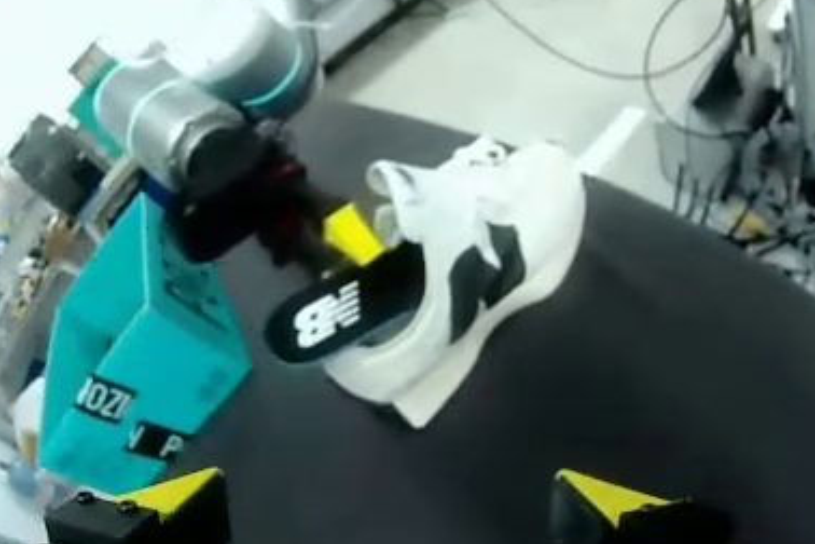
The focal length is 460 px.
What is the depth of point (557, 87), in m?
1.750
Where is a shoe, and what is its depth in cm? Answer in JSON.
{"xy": [492, 219], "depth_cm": 34.6}
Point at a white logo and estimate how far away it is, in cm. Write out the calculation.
Position in the image: (335, 311)
Endpoints: (298, 332), (359, 300)
Size in pixels = √((359 - 298)² + (332 - 300)²) = 69 px
Physical size ≈ 4.6 cm
Distance = focal length × physical size / size in pixels = 460 × 4.6 / 69 = 30.7 cm
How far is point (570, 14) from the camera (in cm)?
202.6
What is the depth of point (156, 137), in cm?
34.8
